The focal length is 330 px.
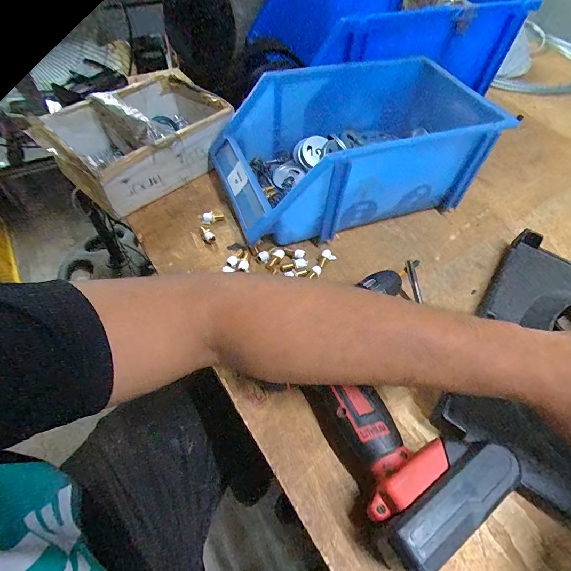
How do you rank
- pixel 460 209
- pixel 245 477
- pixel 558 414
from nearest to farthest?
pixel 558 414 < pixel 460 209 < pixel 245 477

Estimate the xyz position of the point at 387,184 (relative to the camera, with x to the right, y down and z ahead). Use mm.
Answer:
(121, -120, 392)

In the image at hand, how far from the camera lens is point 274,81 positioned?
0.41 meters

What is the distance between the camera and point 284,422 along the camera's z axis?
11.86 inches

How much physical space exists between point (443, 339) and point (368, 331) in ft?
0.17

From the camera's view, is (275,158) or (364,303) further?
(275,158)

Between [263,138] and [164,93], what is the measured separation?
0.582 feet

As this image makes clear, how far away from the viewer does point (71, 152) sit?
385 millimetres

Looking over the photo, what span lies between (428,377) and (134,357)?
20.1 cm

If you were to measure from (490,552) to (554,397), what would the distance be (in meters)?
0.14

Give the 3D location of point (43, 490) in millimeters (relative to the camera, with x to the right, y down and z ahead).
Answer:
(-175, 148, 240)

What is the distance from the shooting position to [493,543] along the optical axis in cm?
26.0

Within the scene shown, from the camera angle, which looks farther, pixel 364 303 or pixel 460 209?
pixel 460 209

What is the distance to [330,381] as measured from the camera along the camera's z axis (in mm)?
249

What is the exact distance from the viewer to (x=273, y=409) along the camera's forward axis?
1.007 feet

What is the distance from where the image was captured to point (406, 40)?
1.605 feet

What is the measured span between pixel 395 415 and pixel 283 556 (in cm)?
81.6

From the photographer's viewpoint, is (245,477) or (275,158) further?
(245,477)

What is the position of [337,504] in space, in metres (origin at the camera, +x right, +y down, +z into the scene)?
(0.042, 0.178, 0.268)

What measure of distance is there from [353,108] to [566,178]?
383 millimetres

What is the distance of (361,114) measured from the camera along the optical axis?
1.616ft

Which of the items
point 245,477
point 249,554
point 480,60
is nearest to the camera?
point 480,60

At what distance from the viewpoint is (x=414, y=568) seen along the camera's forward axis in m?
0.20
